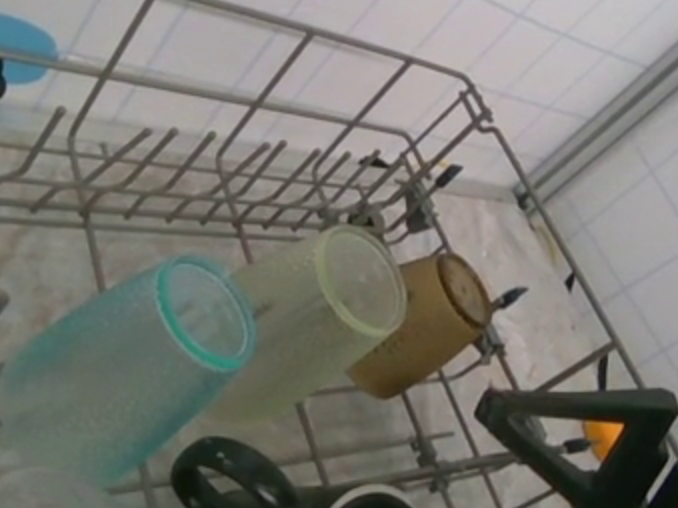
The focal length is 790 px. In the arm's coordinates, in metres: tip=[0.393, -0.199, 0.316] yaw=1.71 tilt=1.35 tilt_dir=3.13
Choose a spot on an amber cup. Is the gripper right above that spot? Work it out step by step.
Amber cup: pixel (421, 327)
Where the gripper would land: below the image
Gap right in the image ≈ 0.191 m
Gap up in the image ≈ 0.233 m
Image right, in the arm's axes = (cos(yaw), sin(yaw)) = (cos(1.71), sin(1.71)) = (-0.139, 0.990)
Image up, in the arm's axes = (-sin(yaw), cos(yaw)) = (-0.990, -0.139)
Move = gap right × image right + gap up × image up = 0.191 × (-0.139, 0.990) + 0.233 × (-0.990, -0.139) = (-0.257, 0.157) m
Target = tip + move = (0.393, -0.199) + (-0.257, 0.157) = (0.136, -0.042) m
Distance to move = √((-0.257)² + 0.157²) = 0.301 m
Lined up (within 0.02 m)? 0.301 ≥ 0.02, so no
